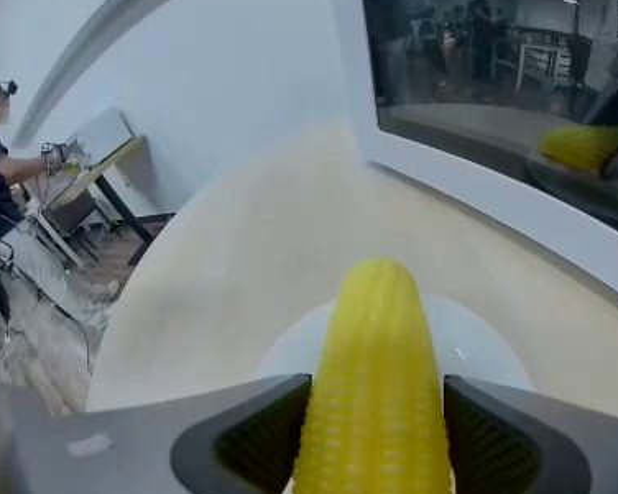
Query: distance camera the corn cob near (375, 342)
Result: 0.097 metres
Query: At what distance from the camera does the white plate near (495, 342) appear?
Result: 0.106 metres
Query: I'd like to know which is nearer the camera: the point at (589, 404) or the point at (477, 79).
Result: The point at (589, 404)
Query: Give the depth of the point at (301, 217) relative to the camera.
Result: 0.261 metres
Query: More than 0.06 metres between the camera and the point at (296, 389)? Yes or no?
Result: Yes
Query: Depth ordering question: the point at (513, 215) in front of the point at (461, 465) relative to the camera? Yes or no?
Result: No
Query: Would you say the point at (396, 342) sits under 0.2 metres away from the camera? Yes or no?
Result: Yes
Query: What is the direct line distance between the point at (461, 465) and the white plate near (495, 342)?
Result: 0.071 metres
